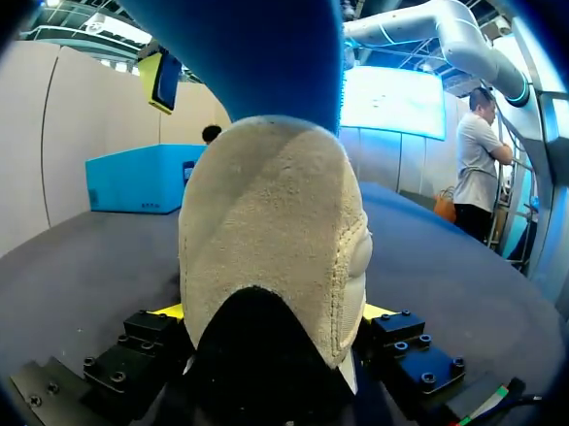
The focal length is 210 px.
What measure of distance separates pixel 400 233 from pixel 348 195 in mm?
298

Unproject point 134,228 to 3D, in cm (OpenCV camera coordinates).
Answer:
(-25.7, 2.3, 28.4)

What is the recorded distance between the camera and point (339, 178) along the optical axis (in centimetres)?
7.3

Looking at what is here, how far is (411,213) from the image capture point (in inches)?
17.32

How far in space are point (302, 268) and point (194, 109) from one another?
2736mm

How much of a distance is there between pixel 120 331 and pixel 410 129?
6.816 feet

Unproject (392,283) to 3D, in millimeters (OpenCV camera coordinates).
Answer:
(109, 69, 176)

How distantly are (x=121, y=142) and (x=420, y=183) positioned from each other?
3.066m

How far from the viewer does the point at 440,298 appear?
0.144 m

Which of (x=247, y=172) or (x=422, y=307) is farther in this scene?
(x=422, y=307)

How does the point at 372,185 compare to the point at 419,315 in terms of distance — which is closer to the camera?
the point at 419,315

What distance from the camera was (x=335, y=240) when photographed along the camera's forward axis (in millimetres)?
70

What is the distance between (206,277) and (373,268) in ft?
0.617

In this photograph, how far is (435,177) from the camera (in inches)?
64.26

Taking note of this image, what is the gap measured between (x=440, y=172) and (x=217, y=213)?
2.222 m

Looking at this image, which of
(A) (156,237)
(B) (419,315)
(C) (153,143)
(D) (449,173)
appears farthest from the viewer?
(C) (153,143)

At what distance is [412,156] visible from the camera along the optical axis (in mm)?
1723

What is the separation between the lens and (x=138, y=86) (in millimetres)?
1456

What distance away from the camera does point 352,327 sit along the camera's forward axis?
75 millimetres

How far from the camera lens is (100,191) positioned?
0.356 m

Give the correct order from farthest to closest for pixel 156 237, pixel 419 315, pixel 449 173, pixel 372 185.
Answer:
pixel 449 173, pixel 372 185, pixel 156 237, pixel 419 315

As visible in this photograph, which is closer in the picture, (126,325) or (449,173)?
(126,325)

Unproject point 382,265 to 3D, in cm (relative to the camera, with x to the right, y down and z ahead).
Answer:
(11.2, 5.8, 21.1)
